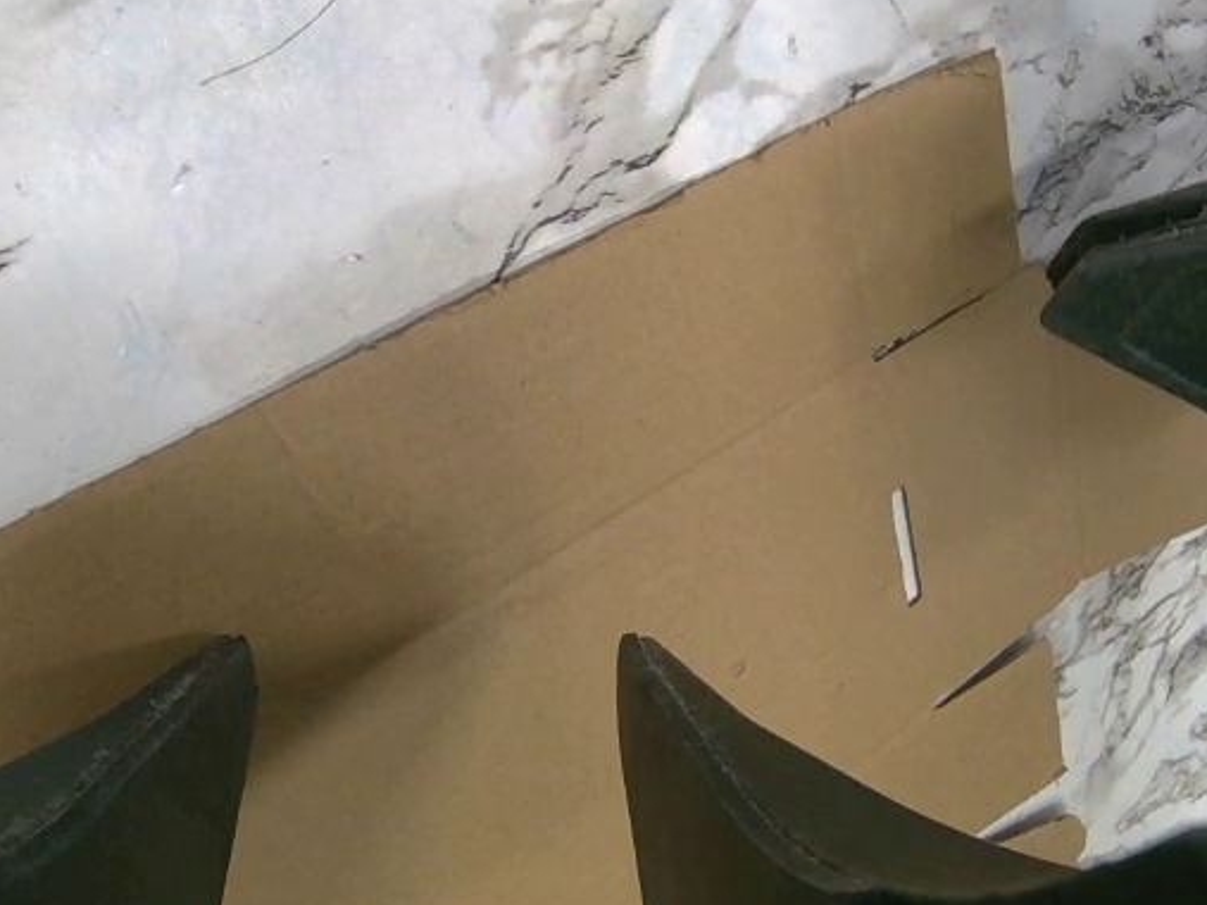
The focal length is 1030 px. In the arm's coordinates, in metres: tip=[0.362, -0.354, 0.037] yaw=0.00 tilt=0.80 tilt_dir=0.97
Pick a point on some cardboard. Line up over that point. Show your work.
Cardboard: pixel (608, 460)
Spot straight below the gripper: (380, 624)
Offset right in the image ≈ 0.043 m
Offset up in the image ≈ 0.023 m
Image right, in the arm's axes = (cos(yaw), sin(yaw)) = (cos(0.00), sin(0.00)) = (1.000, 0.000)
Image up, in the arm's axes = (-sin(yaw), cos(yaw)) = (0.000, 1.000)
Move = offset right · image right + offset up · image up = 0.043 · (1.000, 0.000) + 0.023 · (0.000, 1.000) = (0.043, 0.023) m
New position = tip + move = (0.362, -0.354) + (0.043, 0.023) = (0.405, -0.331) m
Distance to move = √(0.043² + 0.023²) = 0.049 m
Lined up already (within 0.02 m)? 0.049 ≥ 0.02, so no
